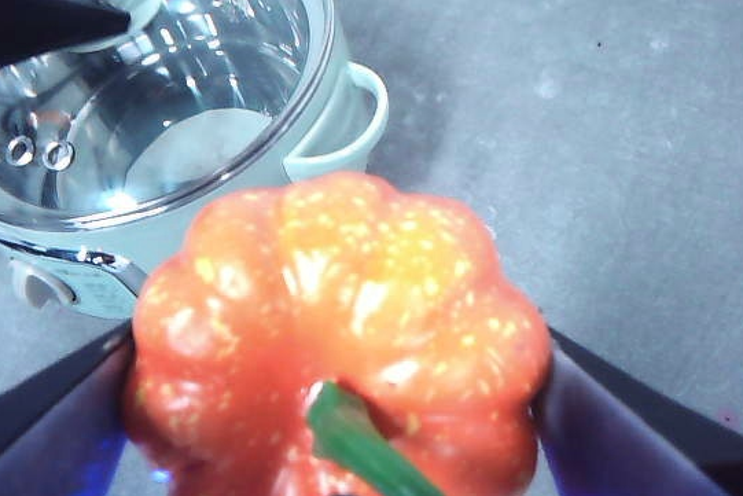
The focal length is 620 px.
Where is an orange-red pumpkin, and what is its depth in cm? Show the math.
Location: (344, 344)
Endpoints: (136, 360), (547, 360)
Apparent size = 547 - 136 = 411 px
Actual size: about 6.5 cm
Depth = focal length * actual size / apparent size = 620 * 6.5 / 411 = 9.8 cm
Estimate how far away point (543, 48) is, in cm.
47.9
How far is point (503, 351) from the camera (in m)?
0.095
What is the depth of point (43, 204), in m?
0.395
